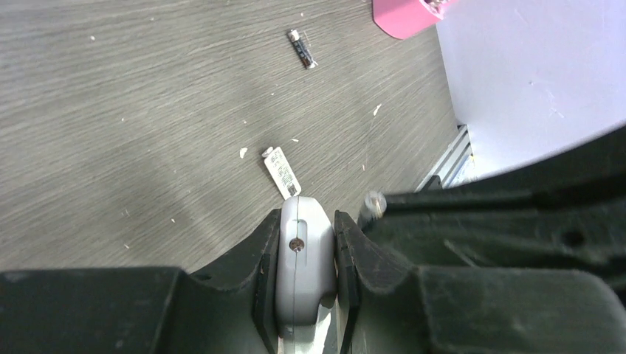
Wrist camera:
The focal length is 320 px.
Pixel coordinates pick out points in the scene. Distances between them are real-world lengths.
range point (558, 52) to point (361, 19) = 15 in
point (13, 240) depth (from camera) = 7 in
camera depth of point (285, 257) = 4 in
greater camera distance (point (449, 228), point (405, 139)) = Point (405, 139)
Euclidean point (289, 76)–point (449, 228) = 9 in
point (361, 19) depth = 17 in
